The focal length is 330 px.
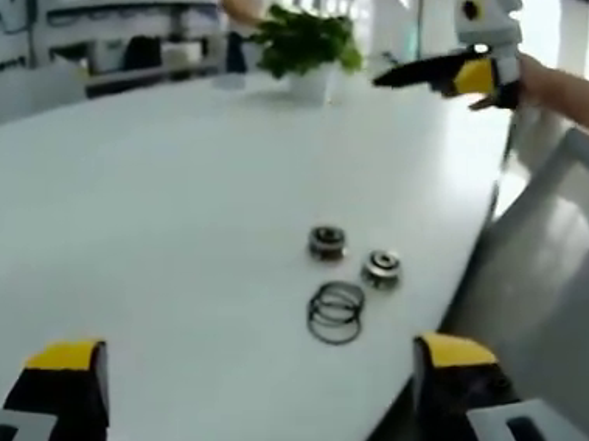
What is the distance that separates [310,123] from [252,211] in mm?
423

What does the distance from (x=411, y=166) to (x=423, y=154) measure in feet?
0.299

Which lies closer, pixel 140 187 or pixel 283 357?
pixel 283 357

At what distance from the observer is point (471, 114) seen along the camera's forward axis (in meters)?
1.090

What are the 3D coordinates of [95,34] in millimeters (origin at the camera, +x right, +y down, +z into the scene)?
(-1560, -1469, 1972)

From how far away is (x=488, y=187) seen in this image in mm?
524

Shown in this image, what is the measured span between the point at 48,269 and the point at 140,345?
14.8cm

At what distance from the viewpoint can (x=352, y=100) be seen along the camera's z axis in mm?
1051

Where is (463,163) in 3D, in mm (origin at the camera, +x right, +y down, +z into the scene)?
(354, -108, 614)

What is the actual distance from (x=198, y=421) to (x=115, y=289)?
151mm

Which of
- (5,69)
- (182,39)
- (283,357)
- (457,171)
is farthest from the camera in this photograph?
(182,39)

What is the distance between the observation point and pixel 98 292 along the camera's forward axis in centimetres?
25.8

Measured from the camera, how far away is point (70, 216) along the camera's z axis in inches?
13.92

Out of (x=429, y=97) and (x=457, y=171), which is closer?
(x=457, y=171)

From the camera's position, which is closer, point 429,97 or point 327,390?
point 327,390

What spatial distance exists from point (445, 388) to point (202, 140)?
616mm

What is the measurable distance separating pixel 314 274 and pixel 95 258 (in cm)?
22.4

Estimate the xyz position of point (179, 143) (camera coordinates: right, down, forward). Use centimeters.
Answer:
(-22.0, -14.7, 59.5)

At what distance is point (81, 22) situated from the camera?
1826 mm

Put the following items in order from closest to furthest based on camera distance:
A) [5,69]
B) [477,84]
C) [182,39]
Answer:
[477,84]
[5,69]
[182,39]

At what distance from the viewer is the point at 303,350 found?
24.0cm

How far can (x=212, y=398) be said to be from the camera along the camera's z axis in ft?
0.642

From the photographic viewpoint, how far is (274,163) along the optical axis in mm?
538
